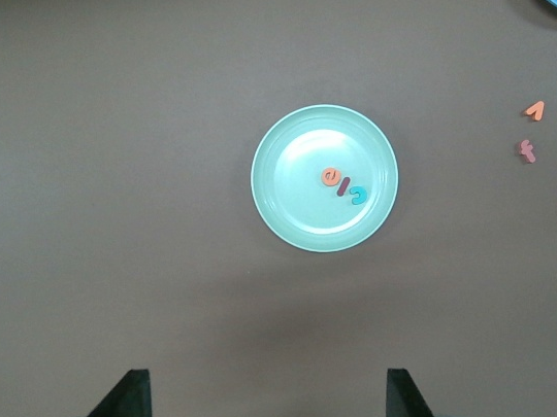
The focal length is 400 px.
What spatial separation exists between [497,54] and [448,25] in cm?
7.8

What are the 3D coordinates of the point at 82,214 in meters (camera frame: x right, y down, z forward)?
(-0.281, 0.009, 0.582)

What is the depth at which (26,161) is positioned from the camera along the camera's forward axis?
0.579 metres

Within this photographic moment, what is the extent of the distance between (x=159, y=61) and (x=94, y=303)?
36.0 cm

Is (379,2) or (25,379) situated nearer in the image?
(379,2)

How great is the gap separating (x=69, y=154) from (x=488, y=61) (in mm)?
594

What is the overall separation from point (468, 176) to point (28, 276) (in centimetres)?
65.2

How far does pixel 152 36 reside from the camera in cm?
55.6

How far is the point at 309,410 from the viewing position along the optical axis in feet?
1.938

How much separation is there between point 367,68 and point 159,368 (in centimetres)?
52.8

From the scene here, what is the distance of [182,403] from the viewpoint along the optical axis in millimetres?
600

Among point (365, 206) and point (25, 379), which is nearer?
point (365, 206)

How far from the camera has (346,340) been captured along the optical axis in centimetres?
57.9

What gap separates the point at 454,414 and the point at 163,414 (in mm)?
445

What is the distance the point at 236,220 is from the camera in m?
0.572

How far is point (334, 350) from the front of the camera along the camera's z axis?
1.907 ft

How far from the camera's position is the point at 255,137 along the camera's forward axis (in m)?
0.561

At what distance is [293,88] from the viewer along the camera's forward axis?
553 millimetres

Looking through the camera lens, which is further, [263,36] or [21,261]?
[21,261]

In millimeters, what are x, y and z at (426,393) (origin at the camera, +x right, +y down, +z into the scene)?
(224, 281, 580)

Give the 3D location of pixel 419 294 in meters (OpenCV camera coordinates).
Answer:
(0.205, 0.126, 0.568)
